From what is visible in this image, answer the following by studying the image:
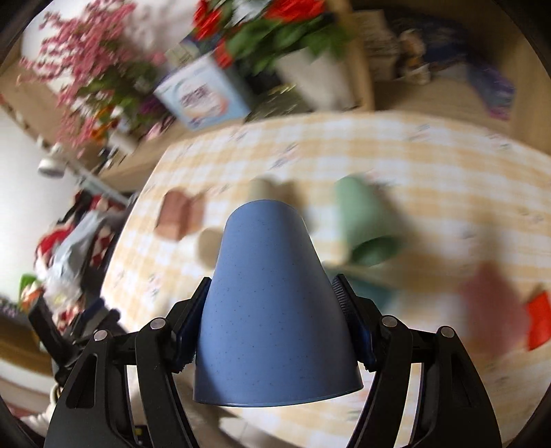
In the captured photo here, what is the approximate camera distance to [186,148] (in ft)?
2.008

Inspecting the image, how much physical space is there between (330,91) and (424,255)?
14.36 inches

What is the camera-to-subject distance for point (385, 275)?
23.7 centimetres

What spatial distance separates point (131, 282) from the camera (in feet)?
1.465

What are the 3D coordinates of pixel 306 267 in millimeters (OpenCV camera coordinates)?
(15, 17, 93)

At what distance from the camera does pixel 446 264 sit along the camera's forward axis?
204mm

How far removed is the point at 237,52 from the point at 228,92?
0.295 meters

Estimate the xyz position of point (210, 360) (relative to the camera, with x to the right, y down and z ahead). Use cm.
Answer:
(-2.2, 4.8, 6.5)

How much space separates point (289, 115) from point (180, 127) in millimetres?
579

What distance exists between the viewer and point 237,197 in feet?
1.328

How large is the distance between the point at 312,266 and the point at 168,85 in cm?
73.5

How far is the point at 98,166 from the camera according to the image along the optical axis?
1.445 meters

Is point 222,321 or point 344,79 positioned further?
point 344,79

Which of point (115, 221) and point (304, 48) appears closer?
point (304, 48)

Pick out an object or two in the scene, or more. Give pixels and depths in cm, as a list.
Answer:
- blue cup [272, 310]: 7.5 cm

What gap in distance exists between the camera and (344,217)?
23.9cm

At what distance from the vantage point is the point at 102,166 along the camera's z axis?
4.722 feet
